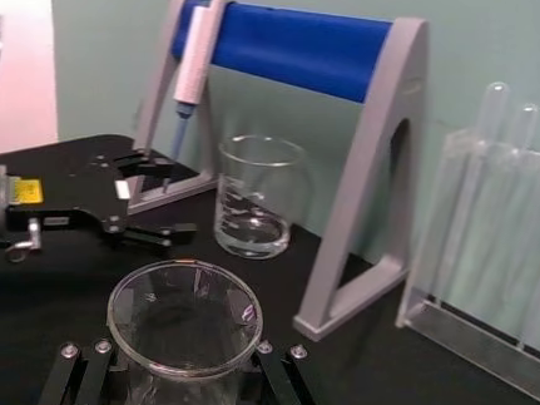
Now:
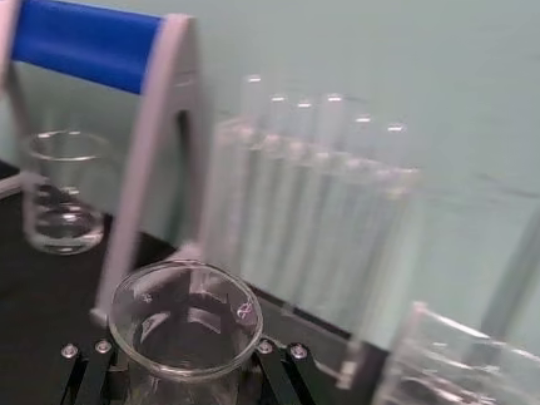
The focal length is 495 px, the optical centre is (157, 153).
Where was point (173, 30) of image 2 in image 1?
[405, 35]
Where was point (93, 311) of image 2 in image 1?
[295, 318]
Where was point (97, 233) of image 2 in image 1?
[283, 242]
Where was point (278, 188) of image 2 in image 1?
[509, 208]
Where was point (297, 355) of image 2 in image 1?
on the gripper
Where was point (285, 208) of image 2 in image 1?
[516, 230]
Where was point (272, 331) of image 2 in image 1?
[498, 366]
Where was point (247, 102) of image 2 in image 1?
[486, 112]
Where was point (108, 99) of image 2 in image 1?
[299, 105]
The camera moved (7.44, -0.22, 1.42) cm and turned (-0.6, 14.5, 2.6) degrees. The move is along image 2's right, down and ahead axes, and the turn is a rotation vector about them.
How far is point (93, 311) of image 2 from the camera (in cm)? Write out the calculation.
In image 1: (295, 318)
Lens distortion: small
Corrected for the turn = (295, 318) rotated by (0.6, -14.5, -2.6) degrees = (173, 303)
Disparity in x = 173 − 93 = 80 px
Pixels from centre = 173 − 157 = 16 px
Depth = (focal length × move right − pixels from centre × move ahead) / disparity = (495 × 7.44 − 16 × 1.42) / 80 = (3682.8 − 22.72) / 80 = 3660.08 / 80 = 45.8 cm
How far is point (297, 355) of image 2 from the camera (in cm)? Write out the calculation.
In image 1: it moves with the camera, so can't triangulate
Estimated depth ≈ 14.2 cm
